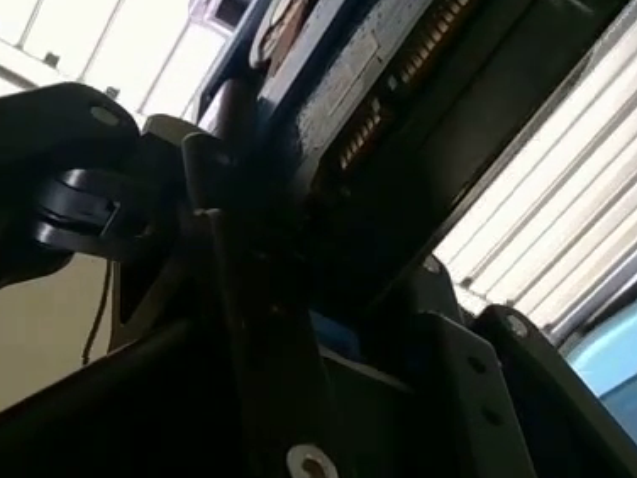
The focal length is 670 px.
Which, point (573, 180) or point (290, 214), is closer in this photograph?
point (290, 214)

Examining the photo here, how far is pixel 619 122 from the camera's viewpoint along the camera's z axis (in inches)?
16.74

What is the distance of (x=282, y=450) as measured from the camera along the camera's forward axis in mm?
68

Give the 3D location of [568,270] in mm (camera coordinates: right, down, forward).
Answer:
(174, 21, 487)

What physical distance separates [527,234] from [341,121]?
0.388 meters

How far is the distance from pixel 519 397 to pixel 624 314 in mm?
411

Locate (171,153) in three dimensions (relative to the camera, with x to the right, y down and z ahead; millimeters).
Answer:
(-26, -15, 116)

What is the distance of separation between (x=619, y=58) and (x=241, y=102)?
1.080ft

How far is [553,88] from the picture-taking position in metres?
0.094

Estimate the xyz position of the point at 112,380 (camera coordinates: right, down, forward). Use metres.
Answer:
(-0.023, 0.015, 0.073)

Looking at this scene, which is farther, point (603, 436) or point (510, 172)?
point (510, 172)

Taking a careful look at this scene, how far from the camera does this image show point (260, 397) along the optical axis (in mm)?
72

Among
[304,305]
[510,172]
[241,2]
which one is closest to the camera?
[304,305]

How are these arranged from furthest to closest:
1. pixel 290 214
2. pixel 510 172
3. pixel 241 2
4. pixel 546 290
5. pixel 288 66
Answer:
pixel 546 290
pixel 510 172
pixel 241 2
pixel 288 66
pixel 290 214

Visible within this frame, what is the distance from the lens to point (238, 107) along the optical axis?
145 mm

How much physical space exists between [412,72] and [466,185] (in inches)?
0.74

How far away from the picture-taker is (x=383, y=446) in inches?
3.36

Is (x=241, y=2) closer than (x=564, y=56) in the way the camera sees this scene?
No

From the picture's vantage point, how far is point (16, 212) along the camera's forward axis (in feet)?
0.307

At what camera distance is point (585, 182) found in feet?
1.469

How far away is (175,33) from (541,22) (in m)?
0.319

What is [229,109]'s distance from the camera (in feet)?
0.477
